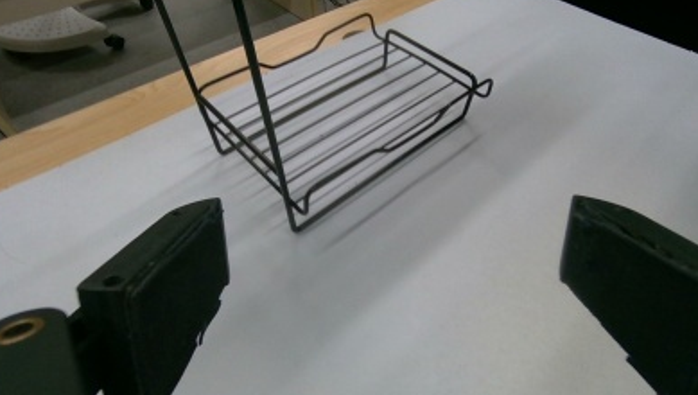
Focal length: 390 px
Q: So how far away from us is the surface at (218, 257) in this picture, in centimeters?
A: 8.7 cm
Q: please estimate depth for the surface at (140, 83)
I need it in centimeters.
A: 141.2 cm
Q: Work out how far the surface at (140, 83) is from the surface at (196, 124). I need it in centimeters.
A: 127.2 cm
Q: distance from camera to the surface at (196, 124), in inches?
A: 14.0 in
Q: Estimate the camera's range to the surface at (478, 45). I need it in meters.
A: 0.445 m
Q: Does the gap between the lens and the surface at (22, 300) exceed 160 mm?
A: yes
